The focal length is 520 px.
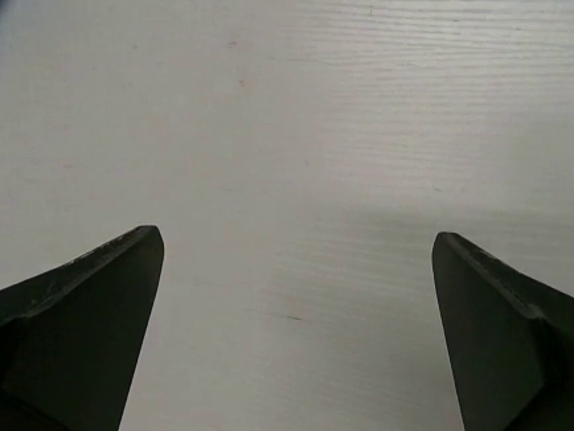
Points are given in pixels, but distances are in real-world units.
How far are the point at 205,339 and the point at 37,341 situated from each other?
21.7 centimetres

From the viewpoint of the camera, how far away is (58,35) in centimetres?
33.1

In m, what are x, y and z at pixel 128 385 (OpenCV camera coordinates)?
(-0.039, 0.042, 0.133)

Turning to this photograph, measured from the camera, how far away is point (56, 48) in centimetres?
33.3

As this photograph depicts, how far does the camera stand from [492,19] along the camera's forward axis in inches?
8.70

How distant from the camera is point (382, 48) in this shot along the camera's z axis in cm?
24.3

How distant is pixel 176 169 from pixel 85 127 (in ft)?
0.243

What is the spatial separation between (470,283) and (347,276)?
0.483 feet

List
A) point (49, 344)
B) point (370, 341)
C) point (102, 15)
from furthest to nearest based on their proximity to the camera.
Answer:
point (102, 15) > point (370, 341) > point (49, 344)

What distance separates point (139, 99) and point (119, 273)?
0.207m

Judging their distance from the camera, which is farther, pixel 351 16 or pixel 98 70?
pixel 98 70

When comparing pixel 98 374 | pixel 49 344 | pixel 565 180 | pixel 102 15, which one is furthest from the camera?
pixel 102 15

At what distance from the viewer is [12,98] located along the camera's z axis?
35.3 cm

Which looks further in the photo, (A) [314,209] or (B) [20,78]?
(B) [20,78]

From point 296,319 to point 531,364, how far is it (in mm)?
197

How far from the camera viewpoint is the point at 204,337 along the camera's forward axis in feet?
0.986

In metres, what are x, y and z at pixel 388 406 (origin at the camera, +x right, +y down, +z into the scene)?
(0.050, 0.094, 0.257)

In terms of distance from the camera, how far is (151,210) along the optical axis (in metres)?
0.310

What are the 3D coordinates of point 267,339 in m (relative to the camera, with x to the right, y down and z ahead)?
(-0.010, 0.066, 0.283)

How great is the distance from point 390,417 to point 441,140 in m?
0.137

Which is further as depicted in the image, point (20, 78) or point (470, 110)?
point (20, 78)

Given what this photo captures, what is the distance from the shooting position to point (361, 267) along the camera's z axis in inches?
10.12

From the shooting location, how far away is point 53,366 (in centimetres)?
9.5
